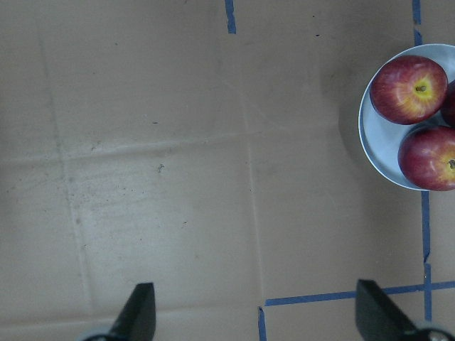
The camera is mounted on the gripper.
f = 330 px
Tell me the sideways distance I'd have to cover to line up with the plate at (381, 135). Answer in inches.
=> Right by 7.3 inches.
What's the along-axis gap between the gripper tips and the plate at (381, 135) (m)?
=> ~0.284 metres.
